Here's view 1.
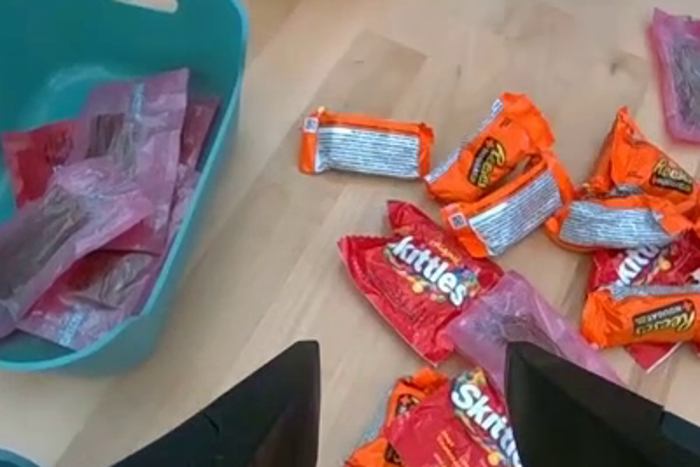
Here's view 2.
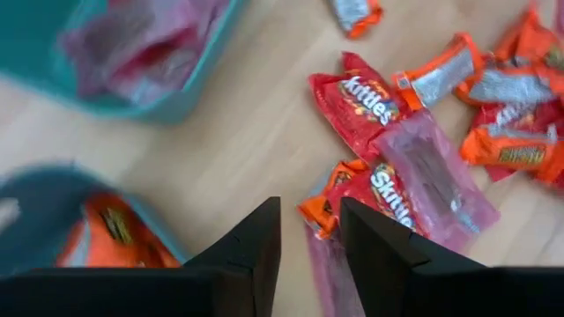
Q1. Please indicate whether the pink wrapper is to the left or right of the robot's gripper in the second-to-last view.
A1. left

